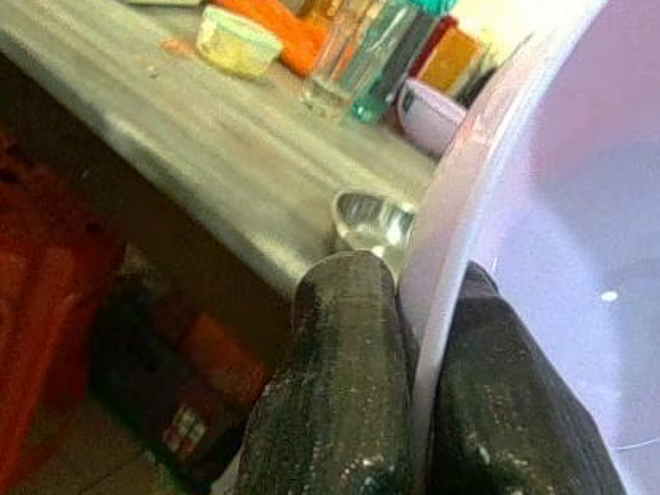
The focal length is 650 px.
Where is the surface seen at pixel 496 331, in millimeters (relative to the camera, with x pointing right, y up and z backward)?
(17, -9, -68)

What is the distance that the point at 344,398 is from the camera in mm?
61

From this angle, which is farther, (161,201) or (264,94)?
(264,94)

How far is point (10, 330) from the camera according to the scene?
725 mm

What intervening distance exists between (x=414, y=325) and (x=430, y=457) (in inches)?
0.55

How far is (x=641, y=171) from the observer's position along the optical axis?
0.407 feet

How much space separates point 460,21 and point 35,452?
912 millimetres

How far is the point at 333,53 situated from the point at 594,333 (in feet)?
2.19

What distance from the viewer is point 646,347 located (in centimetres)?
13.2

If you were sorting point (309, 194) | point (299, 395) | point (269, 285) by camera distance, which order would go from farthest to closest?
point (309, 194), point (269, 285), point (299, 395)

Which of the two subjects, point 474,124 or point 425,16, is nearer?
point 474,124

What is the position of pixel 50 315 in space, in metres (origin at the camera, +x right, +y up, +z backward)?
(-0.319, -0.078, -0.724)

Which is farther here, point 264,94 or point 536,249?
point 264,94

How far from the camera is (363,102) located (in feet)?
2.60

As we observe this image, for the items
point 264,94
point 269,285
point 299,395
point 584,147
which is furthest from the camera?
point 264,94

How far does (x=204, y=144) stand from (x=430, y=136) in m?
0.44

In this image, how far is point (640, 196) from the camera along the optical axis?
12.6 centimetres

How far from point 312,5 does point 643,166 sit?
37.58 inches

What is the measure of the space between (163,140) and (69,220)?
0.36 metres

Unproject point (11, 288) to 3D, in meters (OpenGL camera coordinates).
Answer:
(-0.356, -0.046, -0.709)

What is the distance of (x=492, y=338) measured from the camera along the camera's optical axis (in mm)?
67

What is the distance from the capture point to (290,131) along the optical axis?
65.2cm

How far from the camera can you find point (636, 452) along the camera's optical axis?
0.447 ft
